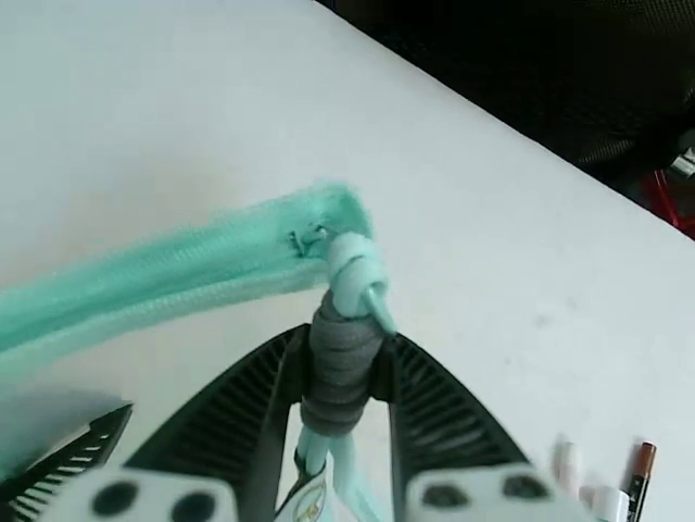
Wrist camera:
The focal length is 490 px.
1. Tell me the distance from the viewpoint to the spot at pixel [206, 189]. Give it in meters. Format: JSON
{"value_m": 0.378}
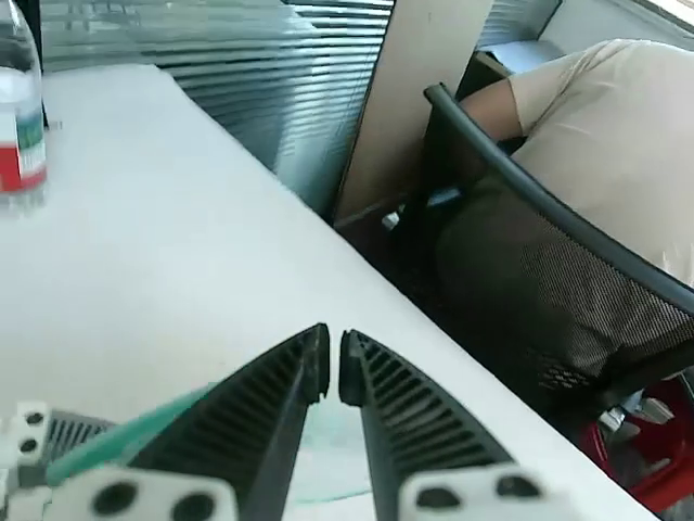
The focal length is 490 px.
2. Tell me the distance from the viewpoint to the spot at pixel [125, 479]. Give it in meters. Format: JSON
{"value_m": 0.076}
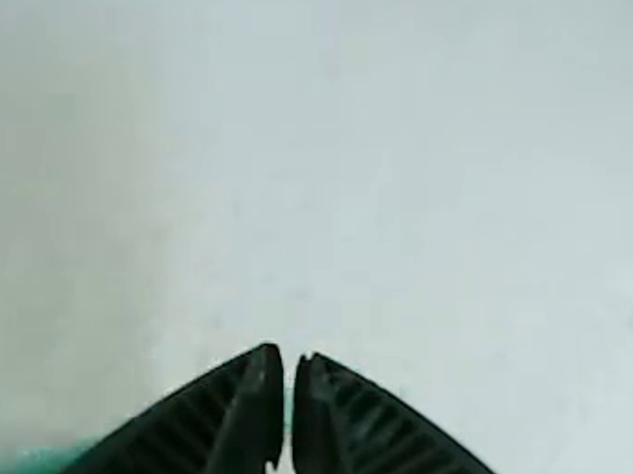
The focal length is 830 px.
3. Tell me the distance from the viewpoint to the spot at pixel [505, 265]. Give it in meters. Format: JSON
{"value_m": 0.390}
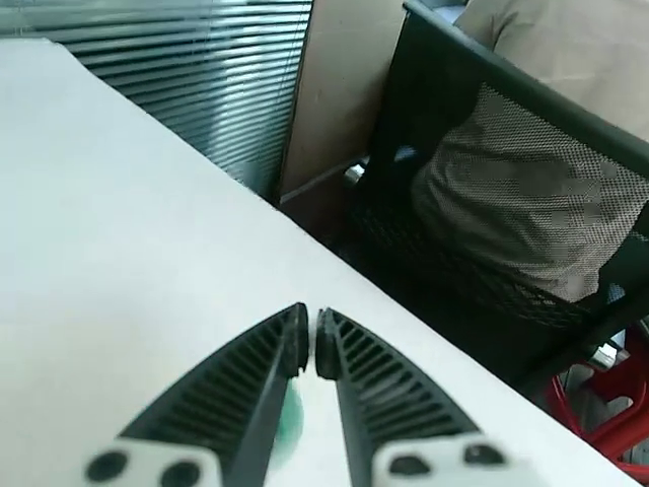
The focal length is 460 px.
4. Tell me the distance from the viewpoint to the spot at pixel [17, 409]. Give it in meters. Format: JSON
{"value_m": 0.308}
